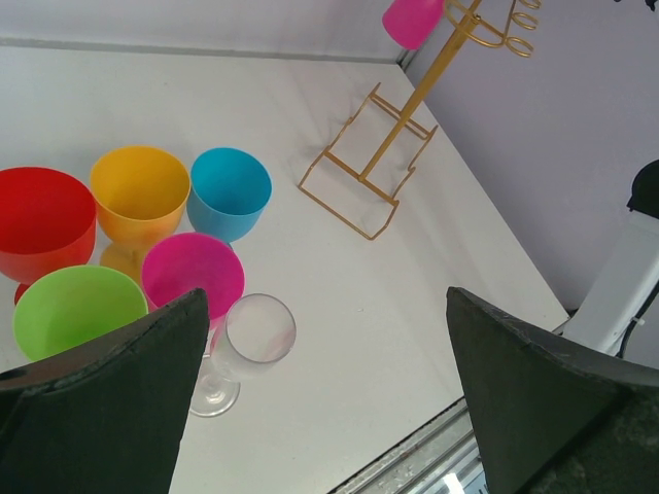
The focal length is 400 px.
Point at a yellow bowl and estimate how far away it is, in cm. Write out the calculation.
Pixel: (140, 184)
Opposite edges: (140, 146), (140, 248)
Size in the image = 248 - 146 = 102 px
Actual size: about 9.5 cm
Distance = focal length * actual size / size in the image = 400 * 9.5 / 102 = 37.3 cm
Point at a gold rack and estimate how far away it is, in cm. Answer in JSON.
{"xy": [419, 93], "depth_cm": 52.2}
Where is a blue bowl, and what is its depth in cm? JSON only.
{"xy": [232, 184], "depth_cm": 44.3}
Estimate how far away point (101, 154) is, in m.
0.53
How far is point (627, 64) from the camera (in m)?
0.69
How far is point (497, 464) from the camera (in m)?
0.10
